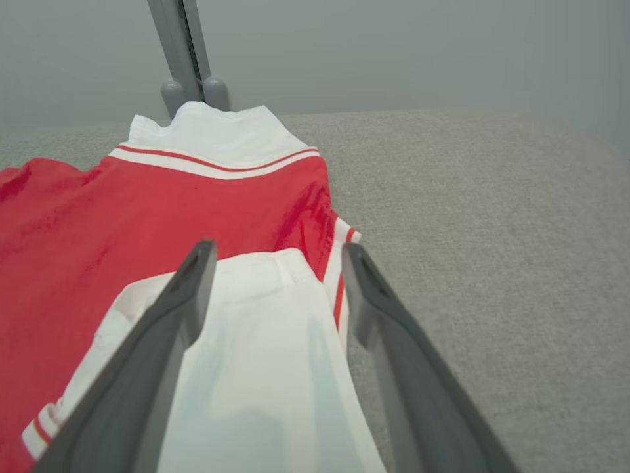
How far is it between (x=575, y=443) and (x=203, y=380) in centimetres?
17.5

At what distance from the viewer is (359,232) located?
8.27 inches

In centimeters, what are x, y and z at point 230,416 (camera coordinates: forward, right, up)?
(13.7, -3.7, -7.8)

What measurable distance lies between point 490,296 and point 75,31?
0.609 metres

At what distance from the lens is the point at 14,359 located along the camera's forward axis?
0.141 metres

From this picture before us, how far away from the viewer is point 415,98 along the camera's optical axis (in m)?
0.586

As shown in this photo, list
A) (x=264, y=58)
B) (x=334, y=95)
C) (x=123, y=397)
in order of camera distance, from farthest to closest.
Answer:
(x=334, y=95) > (x=264, y=58) > (x=123, y=397)

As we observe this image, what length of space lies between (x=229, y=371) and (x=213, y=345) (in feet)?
0.046

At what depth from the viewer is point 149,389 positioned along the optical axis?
2.30 inches

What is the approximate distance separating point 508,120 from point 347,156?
0.534 ft

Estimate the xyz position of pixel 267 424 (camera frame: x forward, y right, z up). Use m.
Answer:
(0.137, -0.020, -0.080)

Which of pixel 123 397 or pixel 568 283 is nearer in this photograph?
pixel 123 397

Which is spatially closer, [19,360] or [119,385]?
[119,385]

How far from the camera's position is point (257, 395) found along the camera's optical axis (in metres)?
0.141

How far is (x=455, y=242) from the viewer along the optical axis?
0.213m

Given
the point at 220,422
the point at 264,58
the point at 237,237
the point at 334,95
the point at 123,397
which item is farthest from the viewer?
the point at 334,95

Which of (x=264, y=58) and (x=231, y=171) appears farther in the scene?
(x=264, y=58)

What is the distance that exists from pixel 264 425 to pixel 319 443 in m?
0.024

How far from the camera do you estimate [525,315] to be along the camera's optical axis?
18.9 centimetres

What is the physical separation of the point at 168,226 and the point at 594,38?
0.683m

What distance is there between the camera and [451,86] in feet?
1.872

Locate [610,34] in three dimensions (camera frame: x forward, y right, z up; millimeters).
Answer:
(506, 454, 310)

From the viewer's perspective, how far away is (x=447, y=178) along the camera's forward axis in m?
0.247
